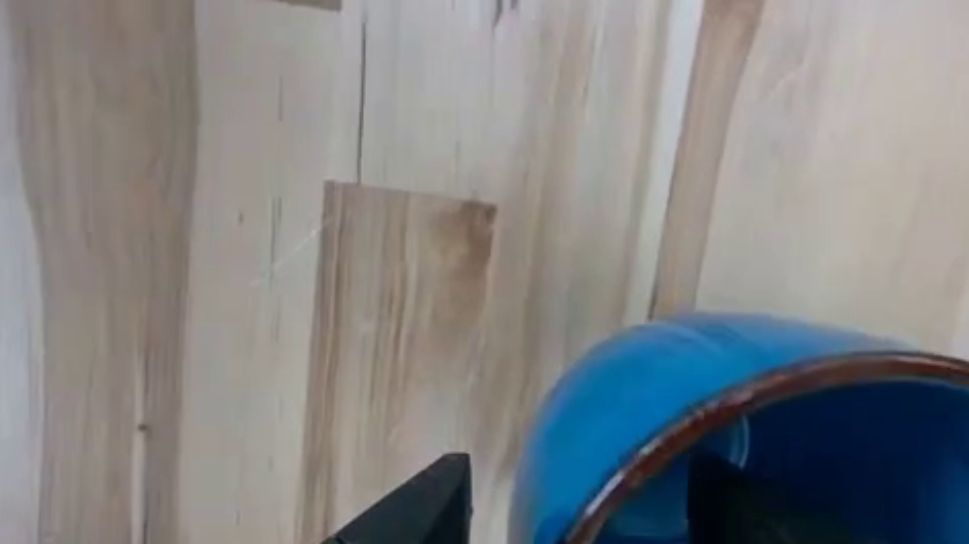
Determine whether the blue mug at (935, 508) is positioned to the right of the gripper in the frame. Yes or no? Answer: Yes.
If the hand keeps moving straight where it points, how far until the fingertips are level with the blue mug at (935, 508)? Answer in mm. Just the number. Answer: 6
